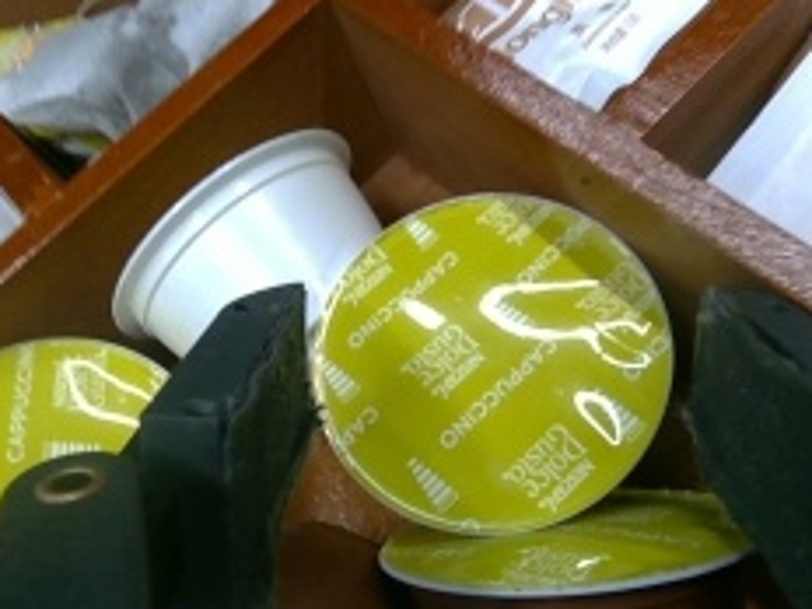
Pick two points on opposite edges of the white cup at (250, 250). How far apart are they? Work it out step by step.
Physical size ≈ 4.6 cm
Edges: (114, 306), (366, 203)
Apparent size = √((366 − 114)² + (306 − 203)²) = 272 px
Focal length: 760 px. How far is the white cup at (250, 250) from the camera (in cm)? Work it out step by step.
Distance from the camera = focal length × physical size / apparent size = 760 × 4.6 / 272 = 12.9 cm
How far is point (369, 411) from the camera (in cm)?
11.3
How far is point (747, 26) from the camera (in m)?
0.112
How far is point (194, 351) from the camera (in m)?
0.080
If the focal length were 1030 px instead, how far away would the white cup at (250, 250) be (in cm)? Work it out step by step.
Distance from the camera = focal length × physical size / apparent size = 1030 × 4.6 / 272 = 17.4 cm
